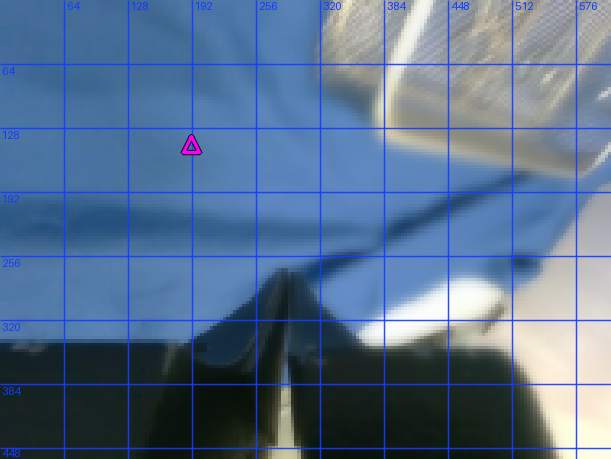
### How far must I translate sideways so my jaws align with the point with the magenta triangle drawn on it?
2.3 inches to the left

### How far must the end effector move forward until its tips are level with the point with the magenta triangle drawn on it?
3.4 inches

